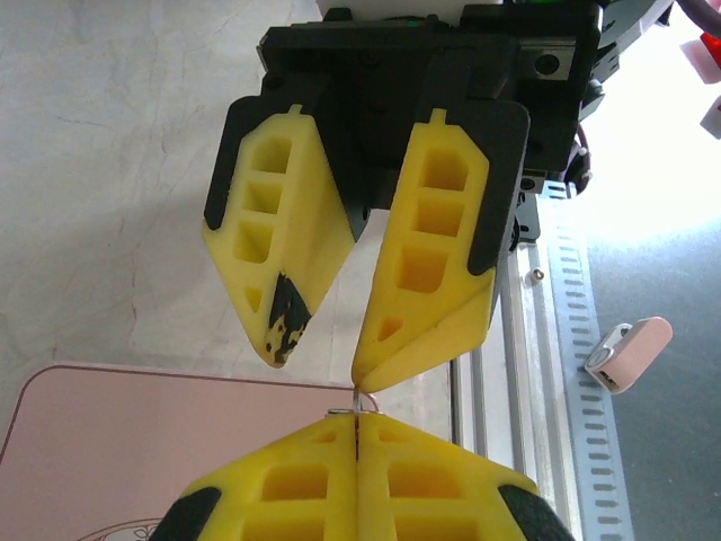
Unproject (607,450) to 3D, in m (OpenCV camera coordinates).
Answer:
(0.197, 0.139, 0.341)

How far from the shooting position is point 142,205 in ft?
1.12

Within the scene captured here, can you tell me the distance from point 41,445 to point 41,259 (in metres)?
0.16

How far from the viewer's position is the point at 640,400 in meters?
0.36

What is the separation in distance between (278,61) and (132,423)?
17.9cm

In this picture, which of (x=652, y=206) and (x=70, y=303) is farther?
(x=652, y=206)

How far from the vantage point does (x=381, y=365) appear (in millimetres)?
96

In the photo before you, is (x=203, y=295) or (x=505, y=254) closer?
(x=505, y=254)

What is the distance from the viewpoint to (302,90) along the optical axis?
0.12 metres

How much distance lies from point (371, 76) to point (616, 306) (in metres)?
0.36

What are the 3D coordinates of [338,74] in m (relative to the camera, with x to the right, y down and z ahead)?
(-0.004, -0.056, 0.125)

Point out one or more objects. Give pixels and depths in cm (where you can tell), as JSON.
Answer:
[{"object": "key", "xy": [356, 405]}, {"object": "pink box", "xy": [90, 440], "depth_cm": 20.5}]

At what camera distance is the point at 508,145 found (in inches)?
3.79

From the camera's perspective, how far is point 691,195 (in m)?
0.46

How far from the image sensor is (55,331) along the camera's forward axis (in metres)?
0.30

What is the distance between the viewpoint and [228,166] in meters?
0.12

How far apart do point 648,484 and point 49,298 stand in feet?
1.52

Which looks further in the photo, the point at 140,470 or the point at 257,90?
the point at 257,90
